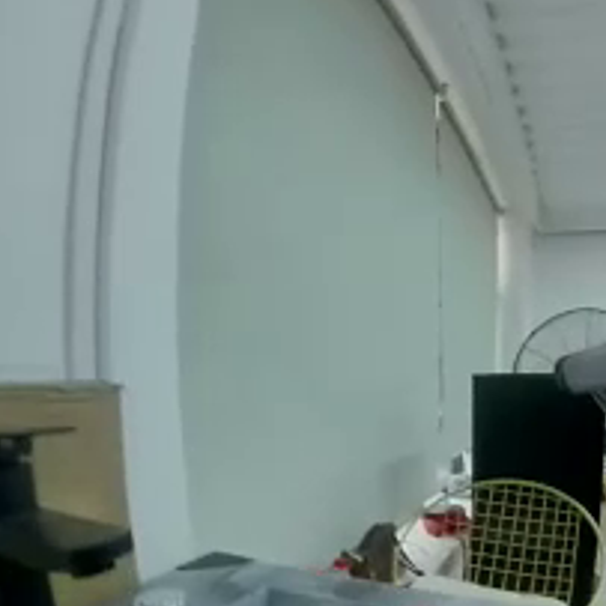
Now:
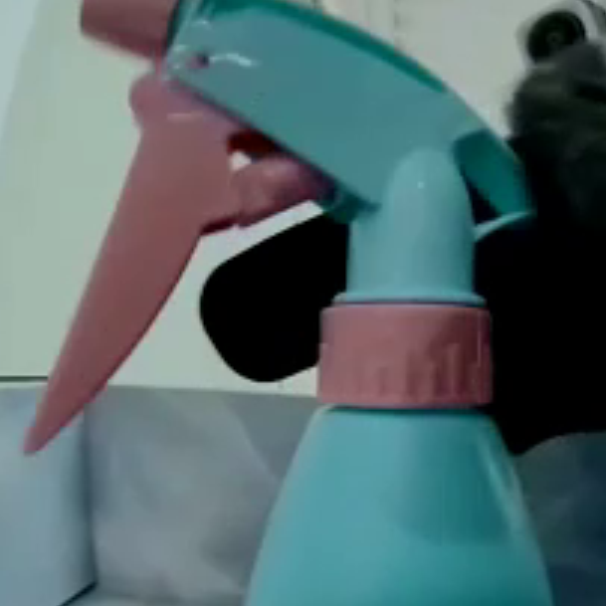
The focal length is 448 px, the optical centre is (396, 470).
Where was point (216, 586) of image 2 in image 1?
out of view
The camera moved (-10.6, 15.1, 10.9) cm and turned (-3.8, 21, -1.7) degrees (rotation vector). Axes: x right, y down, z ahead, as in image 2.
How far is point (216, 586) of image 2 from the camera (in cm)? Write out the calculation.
In image 1: out of view, so can't triangulate
Estimated depth ≈ 28.2 cm
